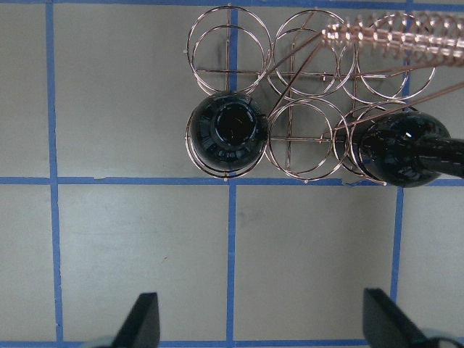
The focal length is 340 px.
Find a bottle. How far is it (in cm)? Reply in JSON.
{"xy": [214, 119], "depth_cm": 28.4}
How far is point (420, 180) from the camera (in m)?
0.301
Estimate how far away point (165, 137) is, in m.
0.459
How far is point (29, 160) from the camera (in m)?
0.457
